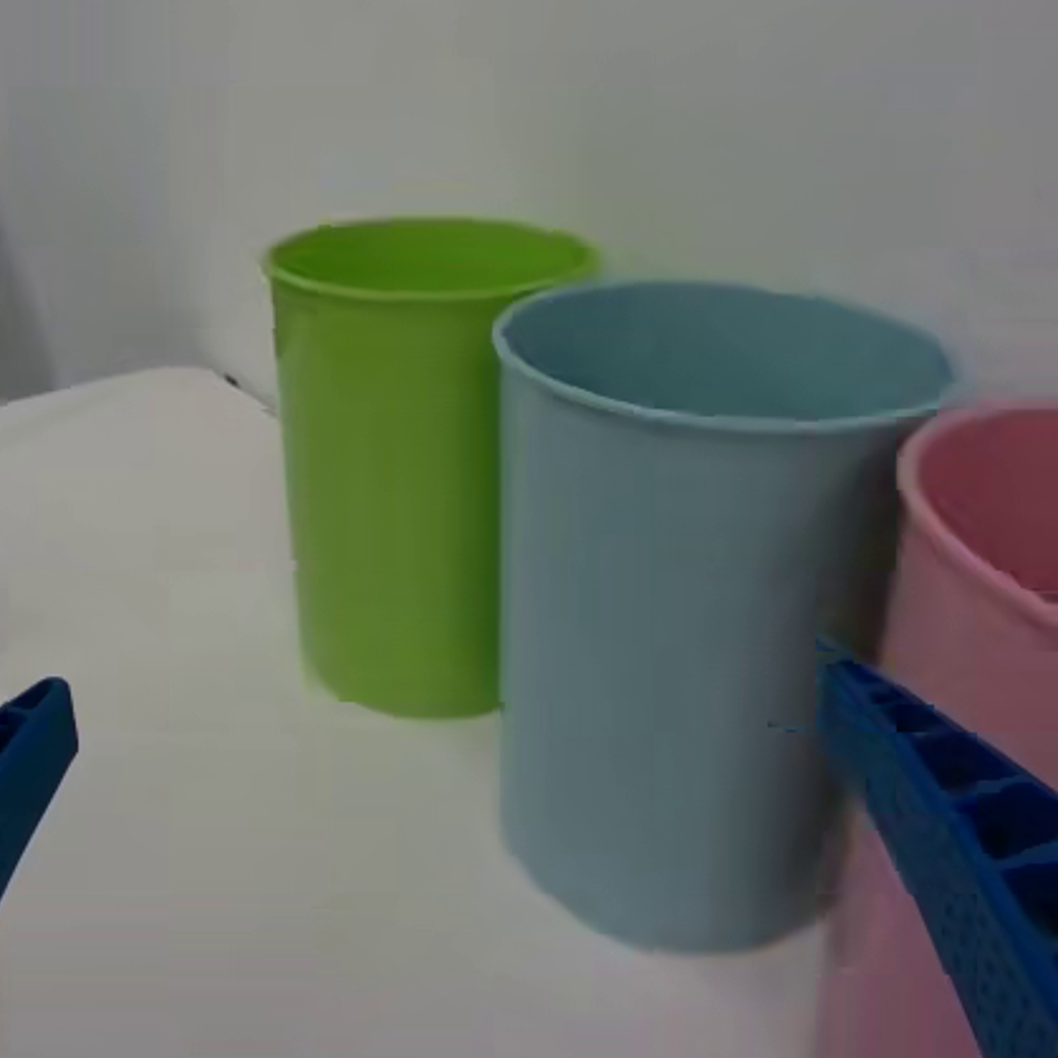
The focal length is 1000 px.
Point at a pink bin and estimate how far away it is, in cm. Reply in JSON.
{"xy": [922, 991], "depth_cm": 25.1}
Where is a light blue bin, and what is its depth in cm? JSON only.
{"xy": [715, 599], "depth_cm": 31.6}
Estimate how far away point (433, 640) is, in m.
0.479
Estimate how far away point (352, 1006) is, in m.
0.352
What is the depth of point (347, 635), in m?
0.491
